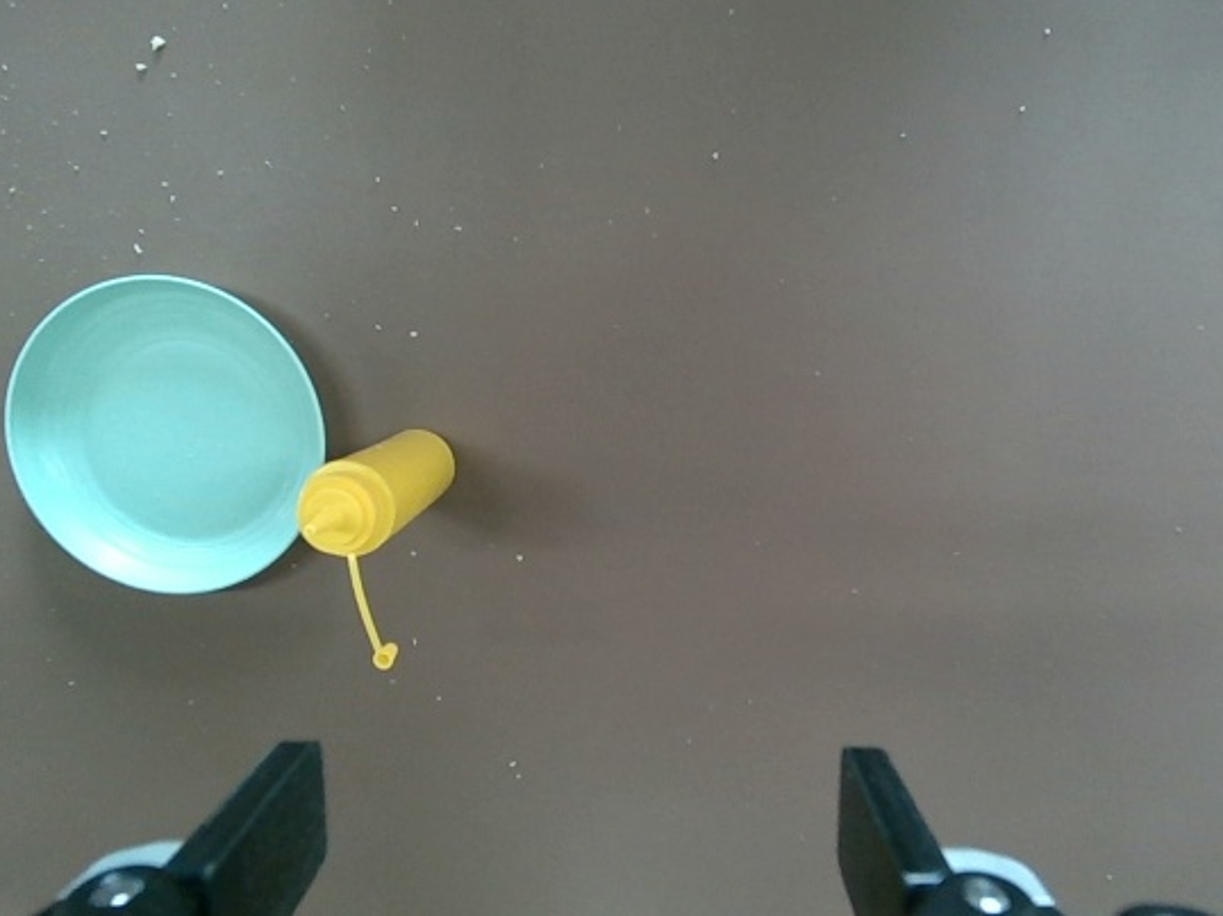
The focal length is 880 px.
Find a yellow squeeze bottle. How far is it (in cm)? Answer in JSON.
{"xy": [373, 489], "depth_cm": 42.6}
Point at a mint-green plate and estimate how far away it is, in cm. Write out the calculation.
Position in the image: (167, 426)
Opposite edges: (109, 575), (213, 289)
Size in the image = √((213 − 109)² + (575 − 289)²) = 304 px
Real size ≈ 19.5 cm
Distance from the camera = focal length × real size / size in the image = 880 × 19.5 / 304 = 56.4 cm
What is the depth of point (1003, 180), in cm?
53.1
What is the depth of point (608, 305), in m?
0.545
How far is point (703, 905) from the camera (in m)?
0.610
